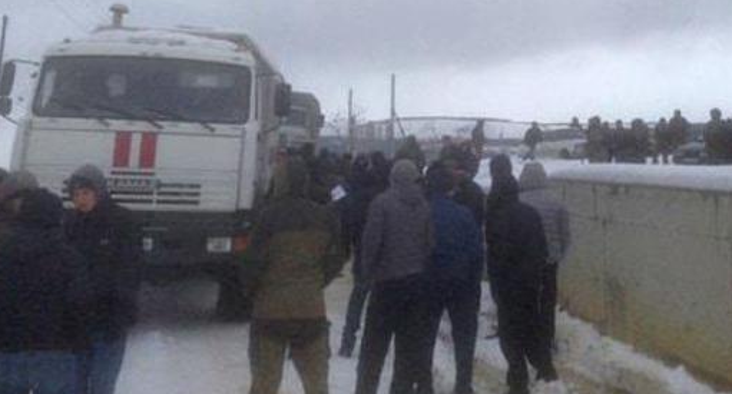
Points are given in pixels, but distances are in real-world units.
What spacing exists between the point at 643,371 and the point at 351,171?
12.5ft

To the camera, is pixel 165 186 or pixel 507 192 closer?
pixel 507 192

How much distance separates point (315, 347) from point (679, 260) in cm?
375

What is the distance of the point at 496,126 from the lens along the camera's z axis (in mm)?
29356

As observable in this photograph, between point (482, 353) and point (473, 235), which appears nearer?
point (473, 235)

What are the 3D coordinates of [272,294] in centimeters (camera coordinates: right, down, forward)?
(-54, 57, 649)

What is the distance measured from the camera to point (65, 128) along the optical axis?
37.9 ft

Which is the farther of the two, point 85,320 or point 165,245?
point 165,245

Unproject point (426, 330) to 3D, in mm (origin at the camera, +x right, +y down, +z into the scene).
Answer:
(412, 911, 7584)

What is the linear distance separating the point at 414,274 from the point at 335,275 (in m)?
0.76

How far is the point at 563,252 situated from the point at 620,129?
14.2m

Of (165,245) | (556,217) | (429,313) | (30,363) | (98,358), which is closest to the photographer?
(30,363)

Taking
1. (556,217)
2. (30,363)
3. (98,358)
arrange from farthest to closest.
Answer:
1. (556,217)
2. (98,358)
3. (30,363)

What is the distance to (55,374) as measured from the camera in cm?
533

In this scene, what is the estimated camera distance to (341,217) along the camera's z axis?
34.3 feet

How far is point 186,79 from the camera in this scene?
1207 cm

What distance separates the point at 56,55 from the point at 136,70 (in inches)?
34.6

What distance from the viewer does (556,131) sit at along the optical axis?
3033 centimetres

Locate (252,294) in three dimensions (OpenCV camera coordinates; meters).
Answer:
(-0.67, 0.58, 6.57)

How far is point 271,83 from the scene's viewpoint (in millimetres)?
13949

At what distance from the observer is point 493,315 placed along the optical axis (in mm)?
12410

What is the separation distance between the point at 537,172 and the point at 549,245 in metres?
0.67

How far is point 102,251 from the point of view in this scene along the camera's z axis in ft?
20.9
